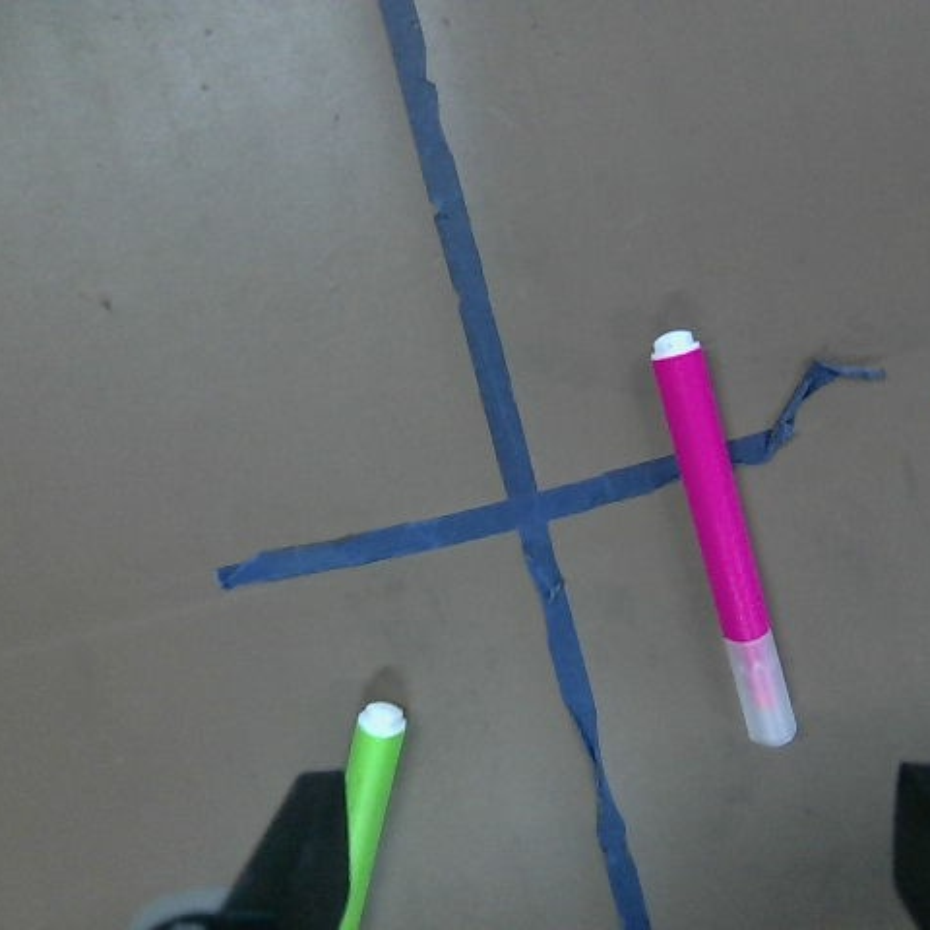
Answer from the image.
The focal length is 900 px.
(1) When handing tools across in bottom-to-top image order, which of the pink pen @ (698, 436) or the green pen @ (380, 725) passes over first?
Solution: the green pen
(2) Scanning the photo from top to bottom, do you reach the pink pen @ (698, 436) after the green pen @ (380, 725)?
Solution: no
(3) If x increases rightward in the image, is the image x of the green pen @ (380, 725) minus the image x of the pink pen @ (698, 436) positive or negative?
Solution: negative
